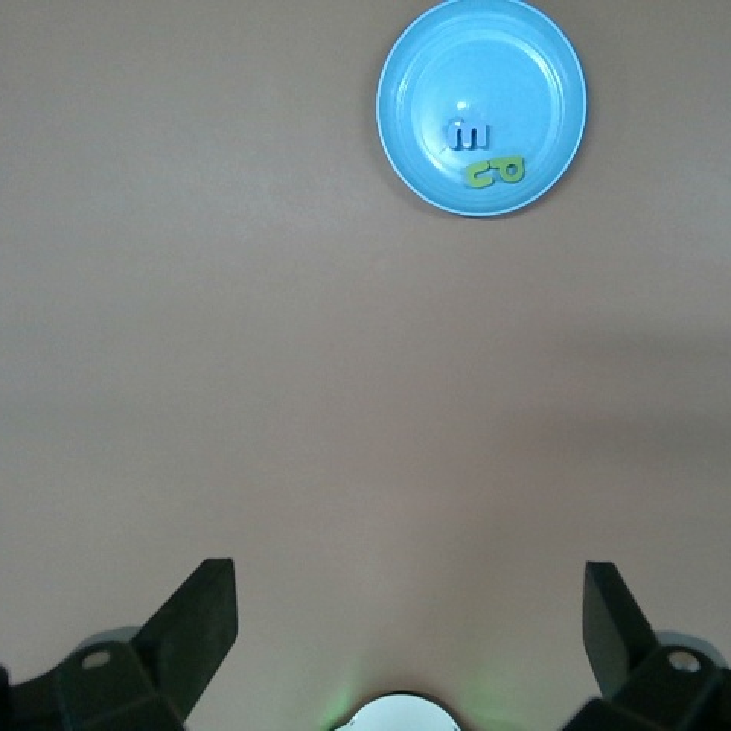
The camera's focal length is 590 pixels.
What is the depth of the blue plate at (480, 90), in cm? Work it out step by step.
Physical size ≈ 19.9 cm
Edge pixels: (376, 108), (585, 108)
Size in the image = 585 - 376 = 209 px
Depth = focal length * physical size / size in the image = 590 * 19.9 / 209 = 56.2 cm
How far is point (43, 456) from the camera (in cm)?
66.8
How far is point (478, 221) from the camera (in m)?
0.602
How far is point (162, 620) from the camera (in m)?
0.118
